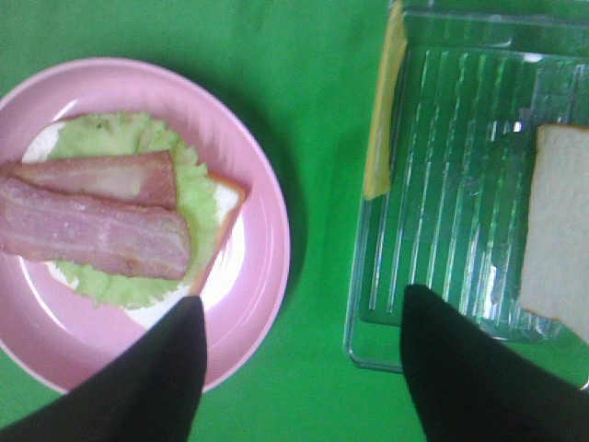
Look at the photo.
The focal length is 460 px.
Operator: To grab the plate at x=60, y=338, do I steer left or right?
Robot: Left.
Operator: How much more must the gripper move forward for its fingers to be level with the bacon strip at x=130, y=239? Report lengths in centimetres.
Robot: 16.0 centimetres.
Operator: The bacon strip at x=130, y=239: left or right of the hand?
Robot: Left.
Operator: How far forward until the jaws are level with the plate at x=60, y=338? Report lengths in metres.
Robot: 0.164 metres.
